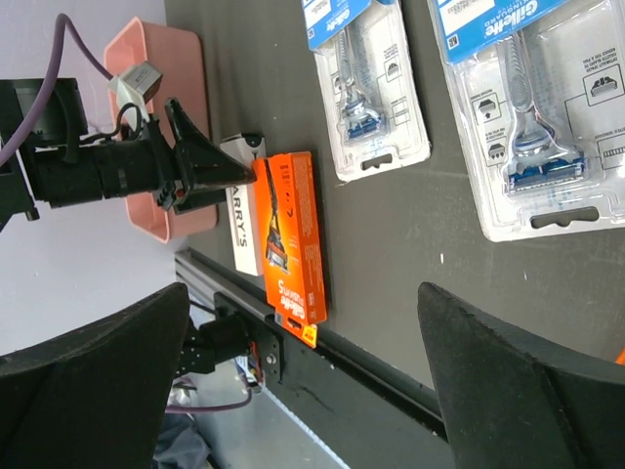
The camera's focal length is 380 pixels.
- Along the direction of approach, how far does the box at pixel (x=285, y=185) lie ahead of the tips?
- Roughly 21.2 cm.
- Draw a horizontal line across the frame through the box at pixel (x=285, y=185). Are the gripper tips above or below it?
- Below.
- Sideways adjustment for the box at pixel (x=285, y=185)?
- 2.3 cm to the left.
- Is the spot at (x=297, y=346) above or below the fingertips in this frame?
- Below.
